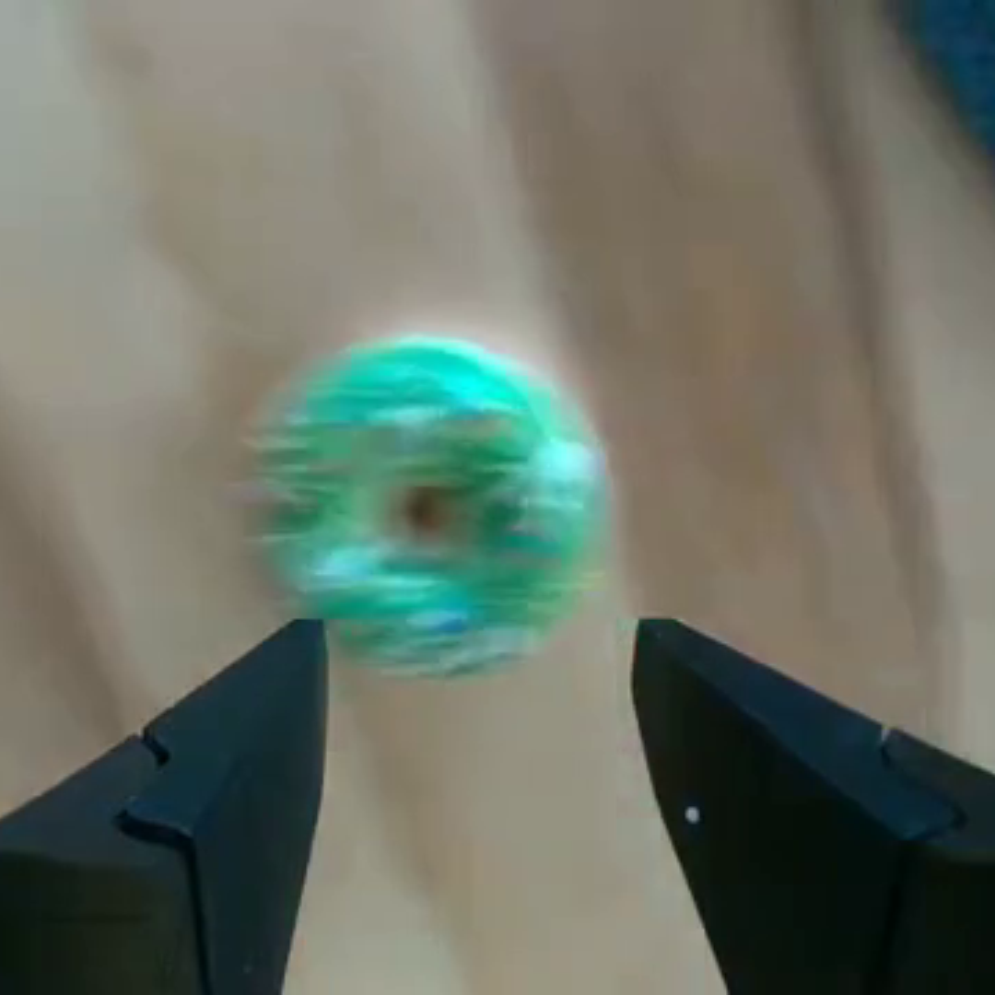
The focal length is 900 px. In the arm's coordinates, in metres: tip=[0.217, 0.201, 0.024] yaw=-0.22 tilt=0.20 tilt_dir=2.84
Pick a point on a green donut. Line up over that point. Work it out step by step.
Green donut: pixel (429, 540)
Where the gripper would land: (518, 547)
Offset right in the image ≈ -0.012 m
Offset up in the image ≈ 0.006 m
Image right, in the arm's axes = (cos(yaw), sin(yaw)) = (cos(-0.22), sin(-0.22)) = (0.976, -0.218)
Image up, in the arm's axes = (-sin(yaw), cos(yaw)) = (0.218, 0.976)
Move = offset right × image right + offset up × image up = -0.012 × (0.976, -0.218) + 0.006 × (0.218, 0.976) = (-0.010, 0.008) m
Goal = tip + move = (0.217, 0.201) + (-0.010, 0.008) = (0.207, 0.209) m
Length of the move = √((-0.010)² + 0.008²) = 0.013 m
Already lined up (within 0.02 m)? 0.013 < 0.02, so yes
